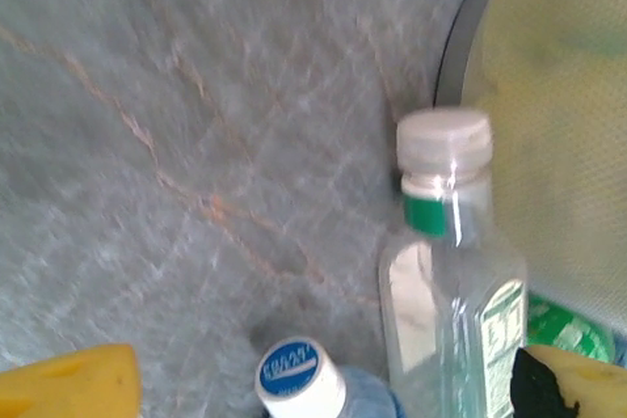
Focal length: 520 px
To keep a tool well away from the bottle at (x=450, y=273), on which side of the white cap at (x=299, y=384) should it wait, left or right in the image? left
Suppose the image is rotated 180 degrees. Which of the white cap at (x=299, y=384) or the bottle at (x=450, y=273) would end up nearer the bottom edge? the bottle
The white cap at (x=299, y=384) is not as close as the bottle at (x=450, y=273) to which side edge of the photo, right or left? right
